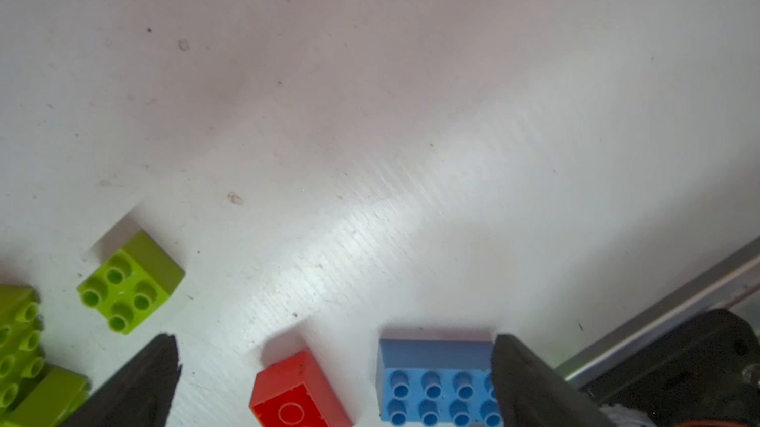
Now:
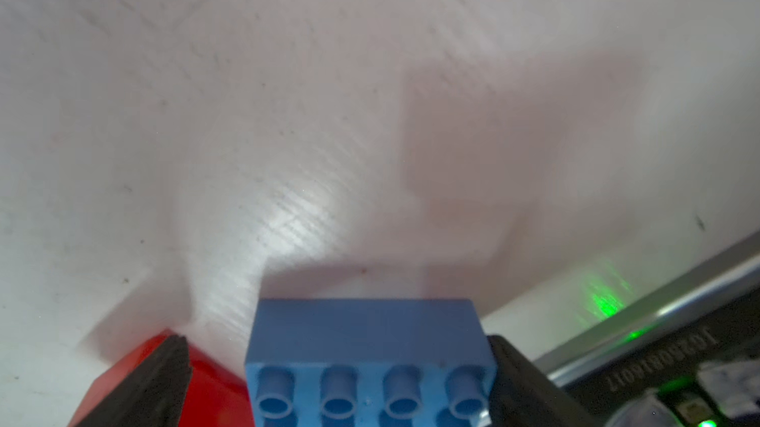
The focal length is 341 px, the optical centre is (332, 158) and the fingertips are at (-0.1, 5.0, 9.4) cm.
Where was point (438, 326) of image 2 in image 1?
[476, 353]
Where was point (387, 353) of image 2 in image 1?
[453, 365]
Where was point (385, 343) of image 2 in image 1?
[452, 361]
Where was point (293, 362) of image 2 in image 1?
[410, 368]
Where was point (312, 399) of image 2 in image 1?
[418, 389]
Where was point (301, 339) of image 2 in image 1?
[411, 357]
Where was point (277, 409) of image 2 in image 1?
[402, 394]
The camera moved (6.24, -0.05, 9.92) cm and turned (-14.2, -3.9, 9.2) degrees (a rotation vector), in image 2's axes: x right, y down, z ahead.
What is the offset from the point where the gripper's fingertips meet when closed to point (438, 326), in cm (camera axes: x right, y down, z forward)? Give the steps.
Match in image 1: (476, 353)
Lens distortion: small, but non-square pixels can throw off triangulation
Estimated depth ≈ 9.3 cm
Right of the camera ≈ 2.9 cm
Down from the camera ≈ 4.3 cm
From the fingertips = (right, down, depth) - fingertips = (2.9, 4.3, 9.3) - (-0.1, 5.0, 9.4) = (3.0, -0.7, -0.1) cm
If I closed now, would that point be between the fingertips? maybe
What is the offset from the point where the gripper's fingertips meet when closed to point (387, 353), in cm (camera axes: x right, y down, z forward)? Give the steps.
Match in image 1: (453, 365)
Lens distortion: small, but non-square pixels can throw off triangulation
Estimated depth ≈ 8.6 cm
Right of the camera ≈ 1.4 cm
Down from the camera ≈ 4.6 cm
From the fingertips = (right, down, depth) - fingertips = (1.4, 4.6, 8.6) - (-0.1, 5.0, 9.4) = (1.5, -0.4, -0.8) cm
If I closed now, would that point be between the fingertips? yes
